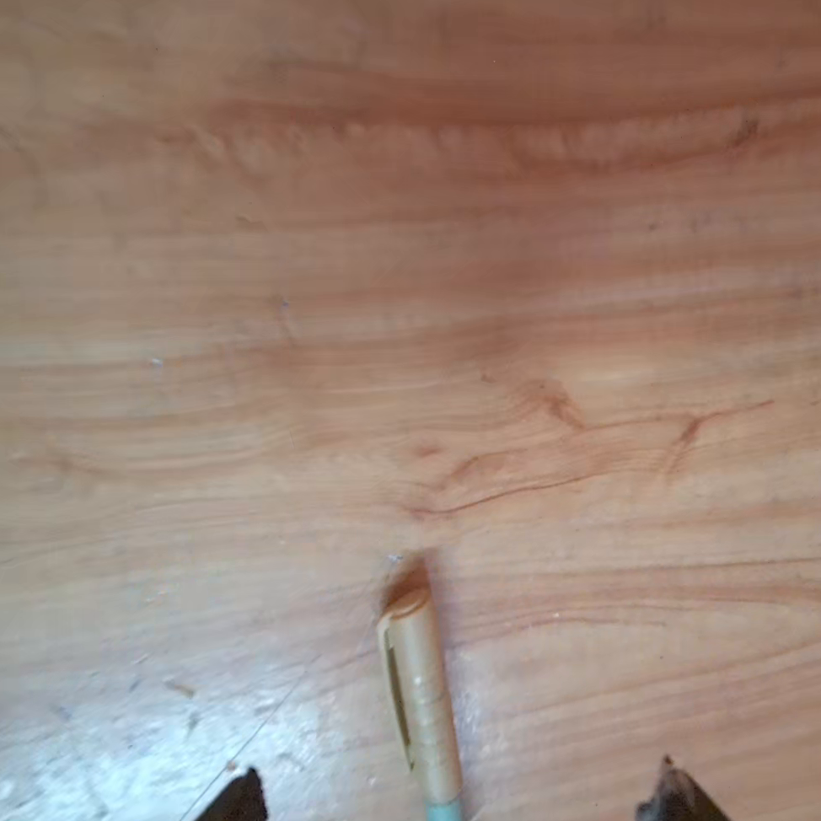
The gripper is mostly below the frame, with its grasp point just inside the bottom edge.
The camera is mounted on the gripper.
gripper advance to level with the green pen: 5 centimetres
